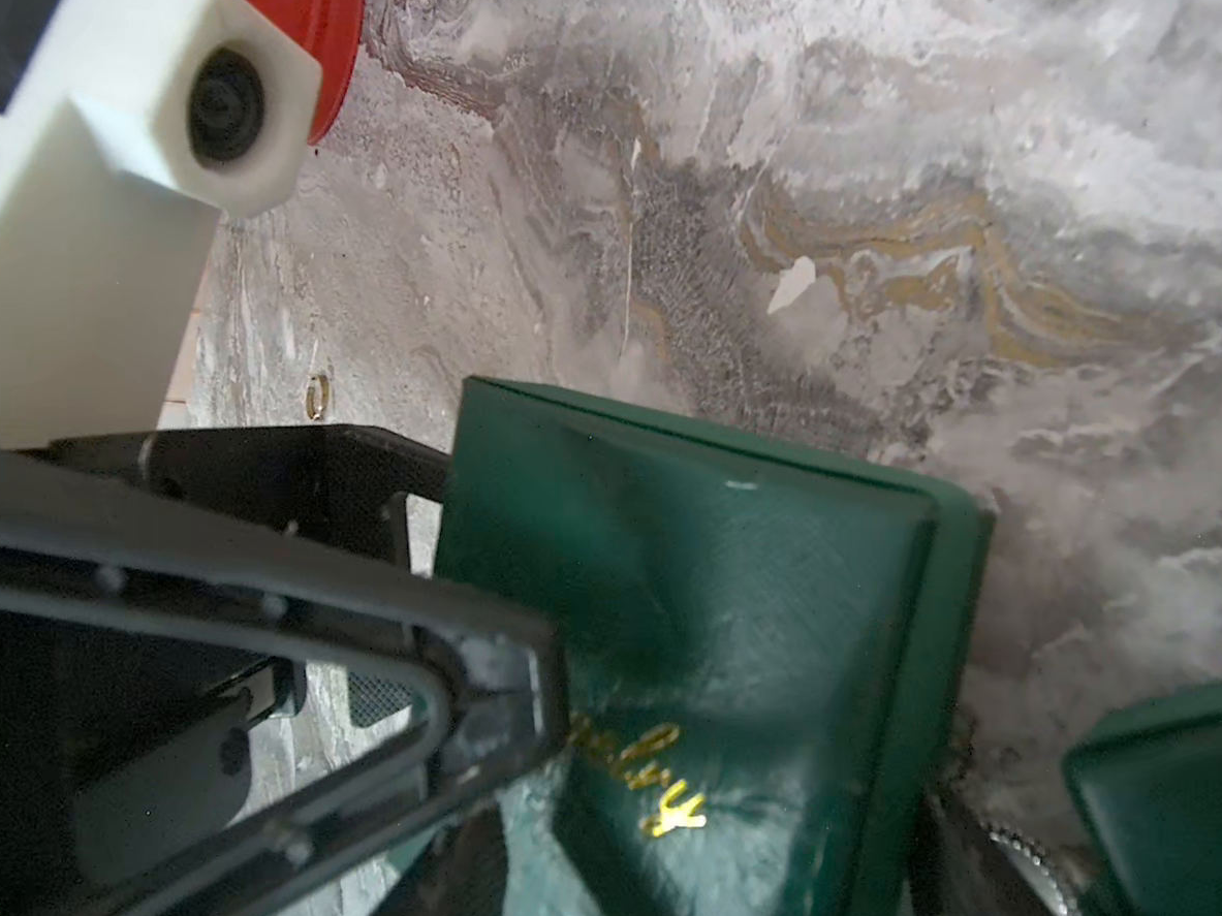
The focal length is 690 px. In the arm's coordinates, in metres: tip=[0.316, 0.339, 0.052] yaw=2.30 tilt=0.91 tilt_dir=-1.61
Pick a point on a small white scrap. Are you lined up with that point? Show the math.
Small white scrap: pixel (797, 279)
Spot straight below the gripper: (717, 827)
Gap right in the image ≈ -0.012 m (as if seen from straight overhead; perspective puts the point's pixel right of the landing spot)
Gap up in the image ≈ 0.084 m
Image right, in the arm's axes = (cos(yaw), sin(yaw)) = (cos(2.30), sin(2.30)) = (-0.666, 0.746)
Image up, in the arm's axes = (-sin(yaw), cos(yaw)) = (-0.746, -0.666)
Move = gap right · image right + gap up · image up = -0.012 · (-0.666, 0.746) + 0.084 · (-0.746, -0.666) = (-0.055, -0.065) m
Goal = tip + move = (0.316, 0.339) + (-0.055, -0.065) = (0.261, 0.274) m
Length of the move = √((-0.055)² + (-0.065)²) = 0.085 m
Lined up (within 0.02 m)? 0.085 ≥ 0.02, so no
